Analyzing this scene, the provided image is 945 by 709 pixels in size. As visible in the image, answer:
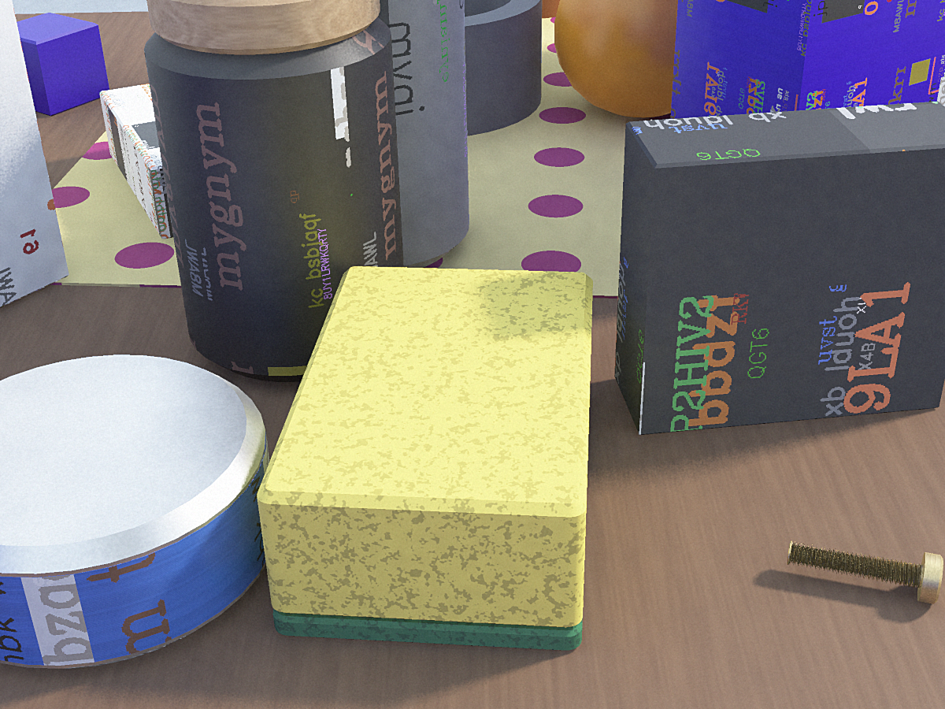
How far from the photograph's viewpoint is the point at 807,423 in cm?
35.8

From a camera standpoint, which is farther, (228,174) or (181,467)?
(228,174)

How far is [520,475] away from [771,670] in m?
0.070

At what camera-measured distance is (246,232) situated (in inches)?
13.71

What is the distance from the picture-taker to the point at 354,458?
27.8 cm

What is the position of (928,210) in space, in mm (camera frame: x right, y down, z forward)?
(118, -37, 328)

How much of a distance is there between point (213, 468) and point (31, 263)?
17.7cm

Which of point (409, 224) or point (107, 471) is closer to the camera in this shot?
point (107, 471)

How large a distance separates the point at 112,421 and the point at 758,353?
6.69 inches

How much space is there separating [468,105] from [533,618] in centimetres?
31.1

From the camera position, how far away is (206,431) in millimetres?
298

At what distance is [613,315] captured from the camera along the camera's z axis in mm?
413

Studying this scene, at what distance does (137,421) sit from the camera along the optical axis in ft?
0.993

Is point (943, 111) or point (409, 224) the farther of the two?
point (409, 224)

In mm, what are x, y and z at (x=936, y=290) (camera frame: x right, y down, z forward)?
(125, -17, 341)

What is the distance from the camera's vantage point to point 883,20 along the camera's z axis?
39.7cm

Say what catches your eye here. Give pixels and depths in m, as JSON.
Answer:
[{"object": "block", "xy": [62, 61], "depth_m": 0.577}, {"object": "box", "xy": [782, 266], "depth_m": 0.331}]

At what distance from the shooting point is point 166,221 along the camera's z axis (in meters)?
0.462
